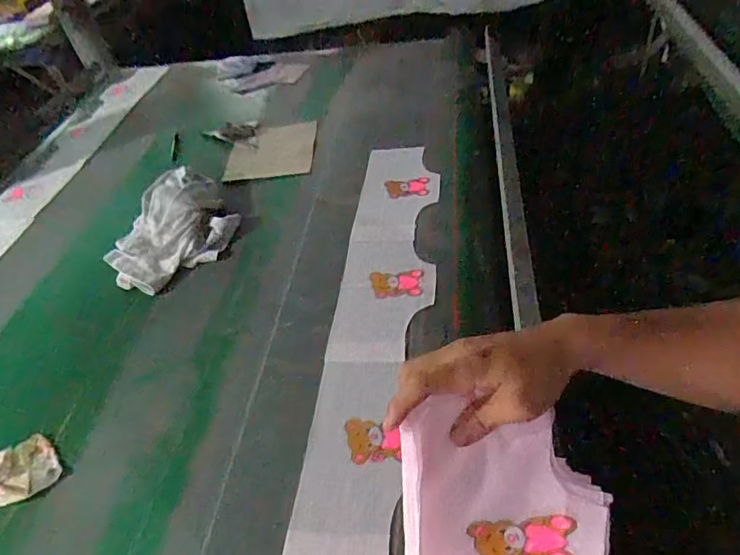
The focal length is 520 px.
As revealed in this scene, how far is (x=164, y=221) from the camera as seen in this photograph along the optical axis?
0.939 meters

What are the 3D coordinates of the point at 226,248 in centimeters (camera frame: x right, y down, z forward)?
(-26.1, -5.3, 94.5)

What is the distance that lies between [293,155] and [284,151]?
0.024m

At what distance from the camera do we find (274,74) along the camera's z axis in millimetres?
1388

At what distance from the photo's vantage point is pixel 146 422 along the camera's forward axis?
2.354 feet

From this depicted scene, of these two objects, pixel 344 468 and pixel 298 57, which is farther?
pixel 298 57

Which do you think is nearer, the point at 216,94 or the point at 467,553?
the point at 467,553

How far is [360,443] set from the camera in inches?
25.19

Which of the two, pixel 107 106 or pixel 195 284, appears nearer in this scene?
pixel 195 284

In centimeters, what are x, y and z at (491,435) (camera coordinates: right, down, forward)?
(9.2, 11.9, 38.9)

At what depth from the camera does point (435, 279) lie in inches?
32.32

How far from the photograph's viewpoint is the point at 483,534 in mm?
442

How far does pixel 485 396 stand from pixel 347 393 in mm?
336

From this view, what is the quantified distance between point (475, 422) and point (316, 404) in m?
0.342

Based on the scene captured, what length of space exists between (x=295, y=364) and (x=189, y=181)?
490mm

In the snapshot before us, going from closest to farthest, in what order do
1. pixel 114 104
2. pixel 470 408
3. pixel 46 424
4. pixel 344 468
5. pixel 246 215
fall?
pixel 470 408 → pixel 344 468 → pixel 46 424 → pixel 246 215 → pixel 114 104

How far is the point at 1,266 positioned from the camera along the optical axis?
1032mm

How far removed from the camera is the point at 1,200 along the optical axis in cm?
117.4

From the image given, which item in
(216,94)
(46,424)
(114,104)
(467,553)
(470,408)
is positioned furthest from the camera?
(114,104)

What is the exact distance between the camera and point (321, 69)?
1.397 metres

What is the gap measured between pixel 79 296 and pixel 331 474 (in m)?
0.567

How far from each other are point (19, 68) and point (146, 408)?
77.88 inches

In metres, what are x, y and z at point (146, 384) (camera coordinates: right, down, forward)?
(-0.333, 0.159, 0.771)
